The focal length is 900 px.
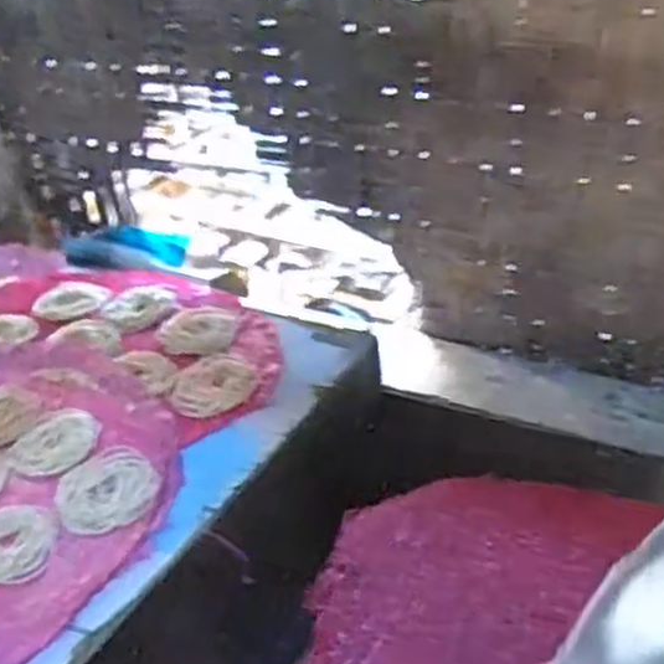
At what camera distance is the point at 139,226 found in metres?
1.32

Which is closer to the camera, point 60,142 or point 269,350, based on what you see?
point 269,350

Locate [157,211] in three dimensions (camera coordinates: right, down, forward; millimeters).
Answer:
(-265, -175, 1369)

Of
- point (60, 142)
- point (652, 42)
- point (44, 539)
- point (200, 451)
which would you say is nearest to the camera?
point (44, 539)

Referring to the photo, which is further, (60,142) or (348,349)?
(60,142)

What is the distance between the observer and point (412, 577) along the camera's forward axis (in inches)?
23.88

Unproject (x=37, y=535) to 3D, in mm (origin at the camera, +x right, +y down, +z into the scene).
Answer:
(-207, 144, 613)

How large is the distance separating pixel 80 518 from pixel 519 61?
1.814 feet

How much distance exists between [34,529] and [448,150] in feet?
1.83

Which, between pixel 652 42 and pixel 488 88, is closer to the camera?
pixel 652 42

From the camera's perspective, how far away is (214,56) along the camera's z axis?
1.05 m

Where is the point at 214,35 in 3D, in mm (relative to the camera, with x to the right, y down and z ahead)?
(-132, -319, 1025)

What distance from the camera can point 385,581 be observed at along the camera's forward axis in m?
0.60

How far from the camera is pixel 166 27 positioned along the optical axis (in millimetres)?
1052

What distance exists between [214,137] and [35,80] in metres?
0.33

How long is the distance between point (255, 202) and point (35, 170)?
310 mm

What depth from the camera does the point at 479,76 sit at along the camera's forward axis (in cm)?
88.0

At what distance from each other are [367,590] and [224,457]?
0.16 metres

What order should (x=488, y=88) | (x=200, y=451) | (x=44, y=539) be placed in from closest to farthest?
1. (x=44, y=539)
2. (x=200, y=451)
3. (x=488, y=88)

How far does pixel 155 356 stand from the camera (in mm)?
802

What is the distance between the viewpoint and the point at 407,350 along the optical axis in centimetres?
102.2

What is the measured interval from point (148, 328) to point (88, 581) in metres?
0.32

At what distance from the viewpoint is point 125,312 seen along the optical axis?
2.884 ft
